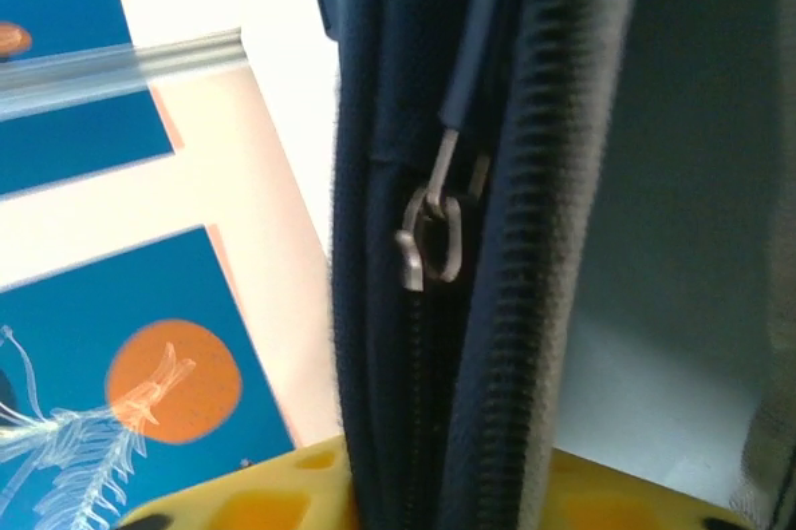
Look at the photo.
Is 0.1 metres more than the distance from the fingertips to the bag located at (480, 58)? Yes or no?
Yes

